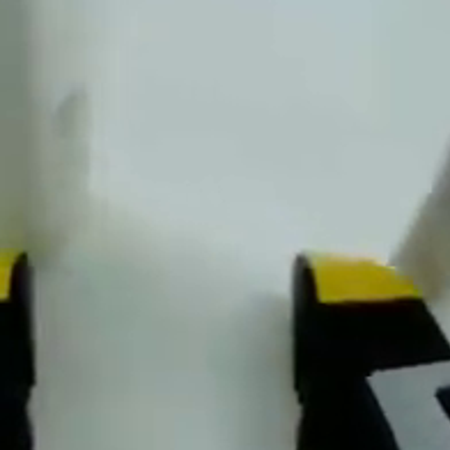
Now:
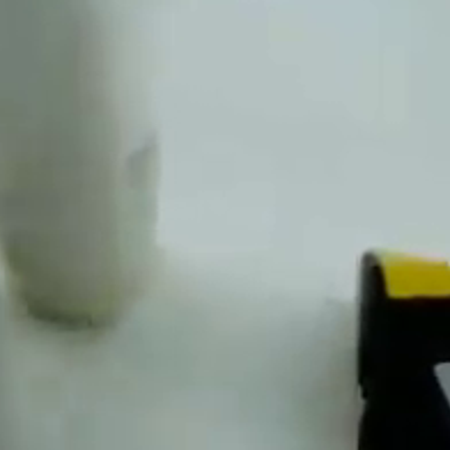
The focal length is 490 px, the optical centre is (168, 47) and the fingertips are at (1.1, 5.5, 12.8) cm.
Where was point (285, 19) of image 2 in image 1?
out of view
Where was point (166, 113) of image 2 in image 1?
[112, 79]
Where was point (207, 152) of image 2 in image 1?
[149, 115]
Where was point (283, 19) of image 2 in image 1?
out of view
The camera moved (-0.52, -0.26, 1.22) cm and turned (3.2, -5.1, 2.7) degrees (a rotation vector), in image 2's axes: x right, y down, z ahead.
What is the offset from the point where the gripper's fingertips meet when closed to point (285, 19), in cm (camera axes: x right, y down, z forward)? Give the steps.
Same point in image 1: out of view, so can't triangulate
Depth ≈ 32.9 cm
Right of the camera ≈ 8.1 cm
Down from the camera ≈ -1.9 cm
Offset = (right, down, depth) − fingertips = (8.1, -1.9, 32.9) − (1.1, 5.5, 12.8) = (7.0, -7.4, 20.1) cm
Between the fingers? no
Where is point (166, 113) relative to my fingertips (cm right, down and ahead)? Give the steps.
Same point in image 1: (112, 79)
Lens distortion: small
With the camera's turn undone = (112, 79) rotated by (-3.2, 5.1, -2.7) degrees = (158, 108)
Shift in x = 158 − 166 = -8 px, too small to triangulate
Depth ≈ 21.2 cm
Right of the camera = (x − centre x) × depth / focal length = (166 − 168) × 21.2 / 490 = -0.1 cm
Down from the camera = (y − centre y) × depth / focal length = (113 − 47) × 21.2 / 490 = 2.9 cm
Offset = (right, down, depth) − fingertips = (-0.1, 2.9, 21.2) − (1.1, 5.5, 12.8) = (-1.2, -2.6, 8.4) cm
Between the fingers? no
